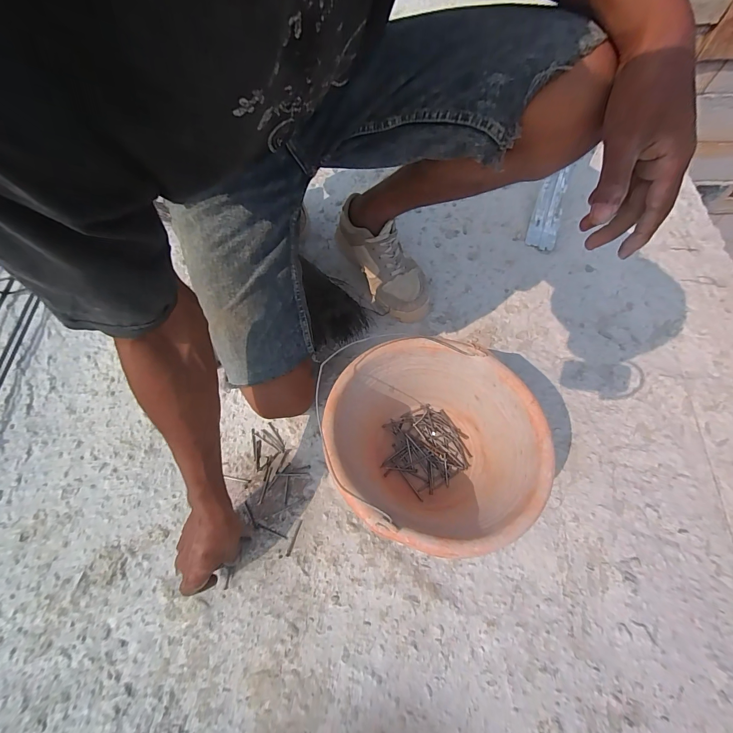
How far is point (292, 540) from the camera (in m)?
0.51
